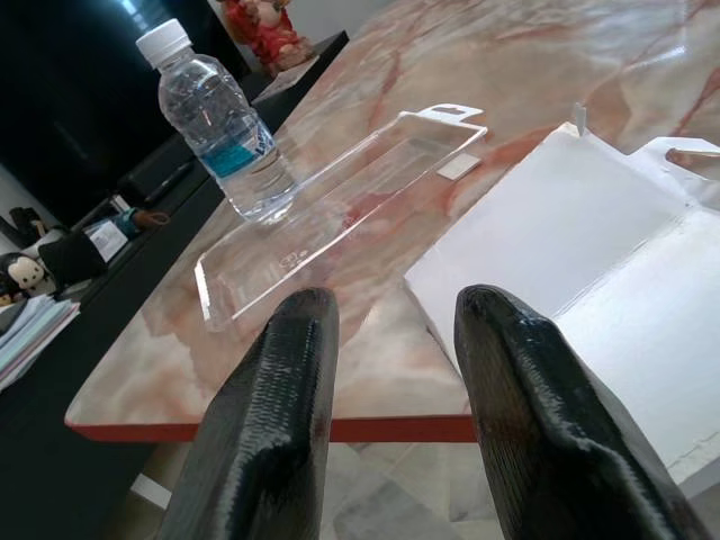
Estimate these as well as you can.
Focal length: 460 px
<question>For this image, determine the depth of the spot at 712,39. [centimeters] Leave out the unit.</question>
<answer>24.2</answer>
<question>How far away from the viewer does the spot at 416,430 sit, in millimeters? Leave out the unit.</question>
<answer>163</answer>
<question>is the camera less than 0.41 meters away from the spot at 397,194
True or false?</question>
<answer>True.</answer>
